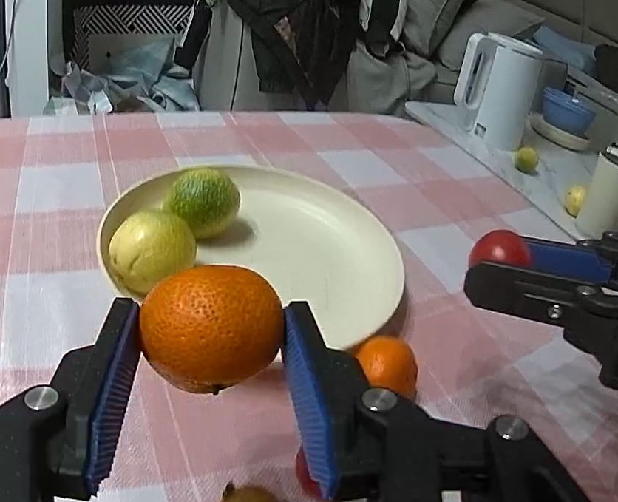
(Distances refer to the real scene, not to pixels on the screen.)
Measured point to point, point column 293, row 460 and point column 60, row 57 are 196.8 cm apart.
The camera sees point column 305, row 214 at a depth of 44.3 cm.
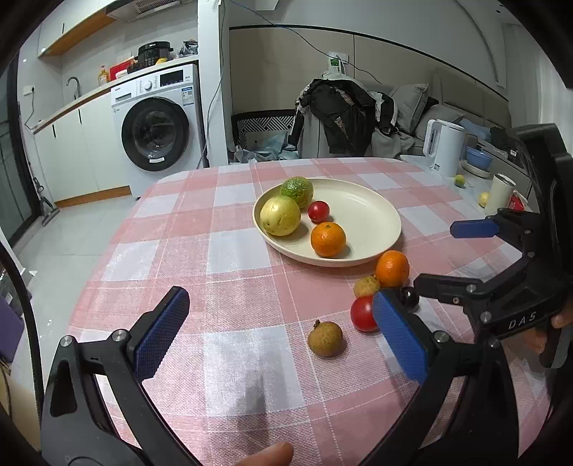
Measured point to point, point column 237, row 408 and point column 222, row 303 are 12.1 cm apart.
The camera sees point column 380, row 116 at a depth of 140.9 cm.
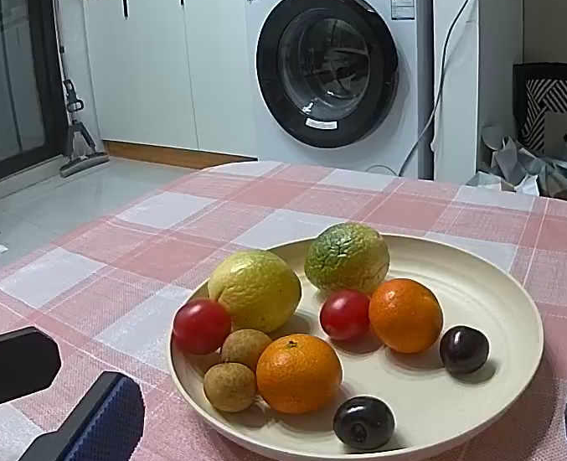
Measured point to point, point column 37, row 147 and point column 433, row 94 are 233.1 cm apart.
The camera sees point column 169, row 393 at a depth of 27.8 cm.
